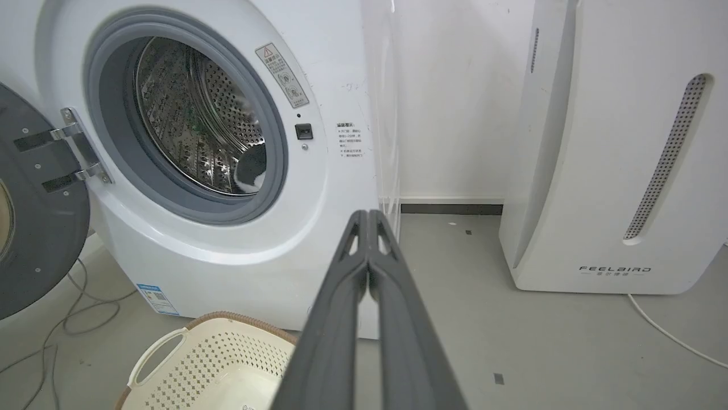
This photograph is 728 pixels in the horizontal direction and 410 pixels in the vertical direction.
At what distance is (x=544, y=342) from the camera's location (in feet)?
1.885

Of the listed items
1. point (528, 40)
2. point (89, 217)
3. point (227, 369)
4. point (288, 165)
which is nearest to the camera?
point (288, 165)

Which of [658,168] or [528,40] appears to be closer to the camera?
[658,168]

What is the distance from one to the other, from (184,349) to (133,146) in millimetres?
392

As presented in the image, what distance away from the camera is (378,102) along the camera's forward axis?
39.0 cm

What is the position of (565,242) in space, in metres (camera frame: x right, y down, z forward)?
(0.420, 0.083, 0.565)

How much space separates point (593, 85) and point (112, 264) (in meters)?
1.387

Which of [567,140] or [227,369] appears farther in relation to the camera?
[227,369]

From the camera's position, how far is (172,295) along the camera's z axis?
2.134 ft

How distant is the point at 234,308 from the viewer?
0.627 metres

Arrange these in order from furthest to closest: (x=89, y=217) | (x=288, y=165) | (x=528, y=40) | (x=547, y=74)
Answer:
1. (x=528, y=40)
2. (x=89, y=217)
3. (x=547, y=74)
4. (x=288, y=165)

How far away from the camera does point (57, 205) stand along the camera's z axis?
1.495ft

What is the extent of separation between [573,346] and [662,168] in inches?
14.92

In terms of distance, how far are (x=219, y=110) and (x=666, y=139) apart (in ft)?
2.841

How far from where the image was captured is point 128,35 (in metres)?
0.362

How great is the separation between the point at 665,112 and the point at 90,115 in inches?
35.63

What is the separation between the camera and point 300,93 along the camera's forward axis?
36.1 centimetres

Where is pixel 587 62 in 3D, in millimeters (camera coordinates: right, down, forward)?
(330, -203, 393)

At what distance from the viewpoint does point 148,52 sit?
46.1 centimetres

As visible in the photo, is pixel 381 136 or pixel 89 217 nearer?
pixel 381 136

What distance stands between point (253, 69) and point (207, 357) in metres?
0.555

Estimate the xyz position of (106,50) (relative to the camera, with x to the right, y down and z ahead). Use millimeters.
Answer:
(-359, -214, 379)

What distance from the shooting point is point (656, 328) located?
21.84 inches
